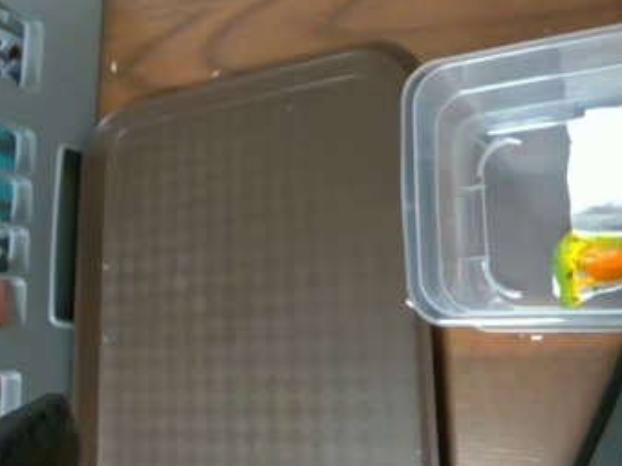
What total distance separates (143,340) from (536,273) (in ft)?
1.003

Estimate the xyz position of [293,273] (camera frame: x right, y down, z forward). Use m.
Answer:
(-0.011, 0.029, 0.427)

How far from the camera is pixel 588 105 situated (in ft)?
1.082

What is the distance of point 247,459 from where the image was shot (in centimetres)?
42.3

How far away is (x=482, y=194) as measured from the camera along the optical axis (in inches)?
14.46

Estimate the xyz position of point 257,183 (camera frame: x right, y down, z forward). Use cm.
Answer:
(-3.9, -3.7, 45.3)

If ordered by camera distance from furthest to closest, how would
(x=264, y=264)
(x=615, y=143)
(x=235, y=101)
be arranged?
(x=235, y=101)
(x=264, y=264)
(x=615, y=143)

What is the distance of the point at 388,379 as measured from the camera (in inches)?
15.09

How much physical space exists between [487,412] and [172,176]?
30.1 cm

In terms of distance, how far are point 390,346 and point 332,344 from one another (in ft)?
0.139

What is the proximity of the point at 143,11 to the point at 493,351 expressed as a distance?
41.6cm

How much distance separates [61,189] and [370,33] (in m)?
0.282

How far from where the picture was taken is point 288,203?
1.435ft

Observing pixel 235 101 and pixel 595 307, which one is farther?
pixel 235 101

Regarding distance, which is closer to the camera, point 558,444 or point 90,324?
point 558,444

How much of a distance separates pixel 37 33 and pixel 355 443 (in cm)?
41.2

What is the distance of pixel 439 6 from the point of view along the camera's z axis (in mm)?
407

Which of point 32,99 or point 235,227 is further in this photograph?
point 32,99

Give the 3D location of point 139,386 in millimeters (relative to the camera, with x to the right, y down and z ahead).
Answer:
(-132, 120, 477)

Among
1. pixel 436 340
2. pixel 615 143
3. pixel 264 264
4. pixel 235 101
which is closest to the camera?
pixel 615 143

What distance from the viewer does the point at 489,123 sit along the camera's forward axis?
0.350 m

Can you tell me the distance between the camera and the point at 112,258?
50.8 cm

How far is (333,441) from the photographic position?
1.297 feet
